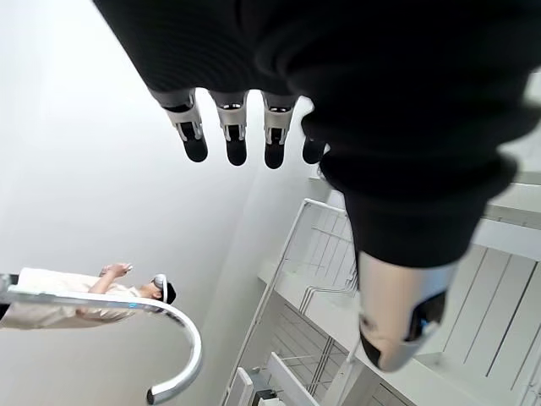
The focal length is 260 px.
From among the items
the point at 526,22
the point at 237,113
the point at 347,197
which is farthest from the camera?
the point at 237,113

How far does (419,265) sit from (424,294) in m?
0.012

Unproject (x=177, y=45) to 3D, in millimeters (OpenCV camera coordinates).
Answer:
(-27, -47, 72)

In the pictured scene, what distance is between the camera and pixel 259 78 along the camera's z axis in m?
0.088

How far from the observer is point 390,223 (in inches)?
2.29

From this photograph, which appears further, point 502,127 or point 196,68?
point 196,68

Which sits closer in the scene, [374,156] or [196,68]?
[374,156]

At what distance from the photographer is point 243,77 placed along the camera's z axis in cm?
8.5

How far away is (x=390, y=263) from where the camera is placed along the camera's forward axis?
66mm

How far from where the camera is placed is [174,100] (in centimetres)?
11.2

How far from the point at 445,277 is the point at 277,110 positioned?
0.113 metres

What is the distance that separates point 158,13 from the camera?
0.199 feet

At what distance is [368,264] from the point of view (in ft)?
0.230

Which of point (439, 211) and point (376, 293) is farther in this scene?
point (376, 293)

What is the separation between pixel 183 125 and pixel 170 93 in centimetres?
5.2

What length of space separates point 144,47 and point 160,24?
0.033ft

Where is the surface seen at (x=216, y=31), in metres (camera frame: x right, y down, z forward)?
(-0.015, -0.046, 0.066)

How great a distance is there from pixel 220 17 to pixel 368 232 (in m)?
0.060

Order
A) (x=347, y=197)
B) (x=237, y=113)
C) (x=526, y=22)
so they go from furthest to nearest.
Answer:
(x=237, y=113) > (x=347, y=197) > (x=526, y=22)

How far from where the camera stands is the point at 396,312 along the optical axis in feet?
0.234

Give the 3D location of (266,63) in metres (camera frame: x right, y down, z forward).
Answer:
(-0.002, -0.038, 0.065)

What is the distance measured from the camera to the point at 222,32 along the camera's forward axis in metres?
0.066
